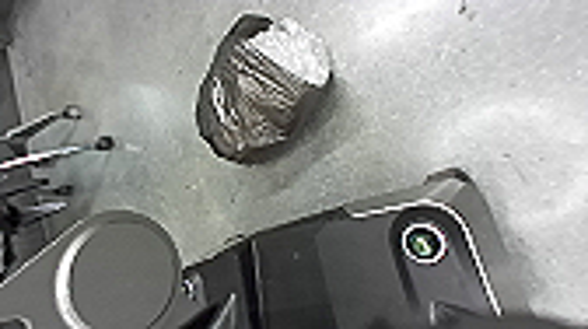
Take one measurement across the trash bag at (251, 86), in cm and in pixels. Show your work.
Actual size ≈ 24.7 cm
Opposite edges: (212, 68), (314, 115)
Size in the image = √((314 − 212)² + (115 − 68)²) = 112 px
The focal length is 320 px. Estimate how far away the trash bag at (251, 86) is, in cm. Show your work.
Distance from the camera = focal length × actual size / size in the image = 320 × 24.7 / 112 = 70.6 cm
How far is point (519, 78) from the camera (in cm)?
58.0
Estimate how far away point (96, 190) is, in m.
1.543
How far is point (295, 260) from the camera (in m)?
0.599
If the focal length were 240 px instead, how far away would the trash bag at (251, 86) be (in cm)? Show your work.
Distance from the camera = focal length × actual size / size in the image = 240 × 24.7 / 112 = 52.9 cm
